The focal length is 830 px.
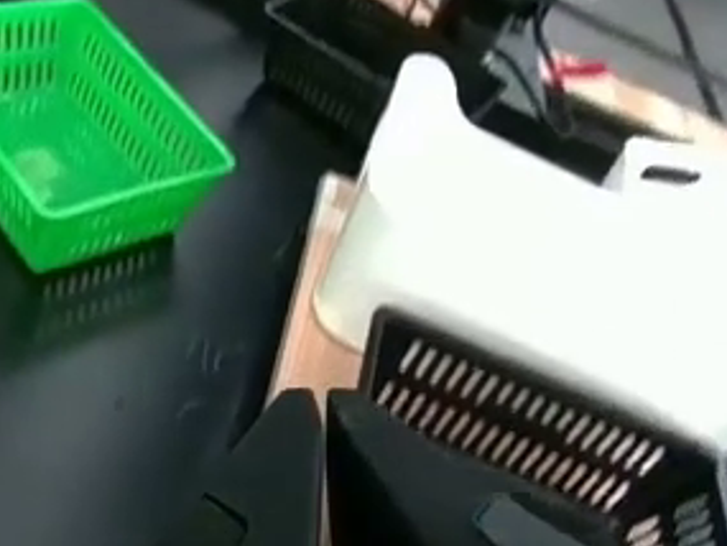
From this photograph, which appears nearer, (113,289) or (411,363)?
(411,363)

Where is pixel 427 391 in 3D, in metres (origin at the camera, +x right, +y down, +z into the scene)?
(0.025, 0.050, 0.353)

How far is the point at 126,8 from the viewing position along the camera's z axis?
59.9cm

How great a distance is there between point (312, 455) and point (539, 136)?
2.118ft

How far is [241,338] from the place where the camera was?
0.424m

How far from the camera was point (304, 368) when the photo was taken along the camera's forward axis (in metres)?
0.367

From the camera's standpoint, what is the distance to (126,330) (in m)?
0.396

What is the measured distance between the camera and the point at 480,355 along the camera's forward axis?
34.2 cm

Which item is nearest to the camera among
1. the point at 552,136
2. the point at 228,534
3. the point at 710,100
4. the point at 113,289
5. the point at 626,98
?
the point at 228,534

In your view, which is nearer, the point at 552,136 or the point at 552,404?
the point at 552,404

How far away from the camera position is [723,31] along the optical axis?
156.59 inches

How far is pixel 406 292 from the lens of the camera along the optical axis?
1.160ft

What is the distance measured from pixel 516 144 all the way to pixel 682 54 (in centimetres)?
319.6

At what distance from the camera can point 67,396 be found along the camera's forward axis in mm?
356

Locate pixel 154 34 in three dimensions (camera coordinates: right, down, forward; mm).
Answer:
(-151, -171, 590)

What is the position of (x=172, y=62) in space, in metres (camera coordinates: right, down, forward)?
(-0.134, -0.146, 0.573)

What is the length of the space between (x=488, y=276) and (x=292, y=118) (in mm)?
288

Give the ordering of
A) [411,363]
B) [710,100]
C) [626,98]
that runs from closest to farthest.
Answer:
[411,363]
[626,98]
[710,100]

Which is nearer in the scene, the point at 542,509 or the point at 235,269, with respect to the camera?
the point at 542,509

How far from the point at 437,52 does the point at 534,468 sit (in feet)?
1.278

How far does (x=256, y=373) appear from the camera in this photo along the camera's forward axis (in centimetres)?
41.1

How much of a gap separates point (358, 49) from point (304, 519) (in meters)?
0.628

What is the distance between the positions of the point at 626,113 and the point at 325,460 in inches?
30.59
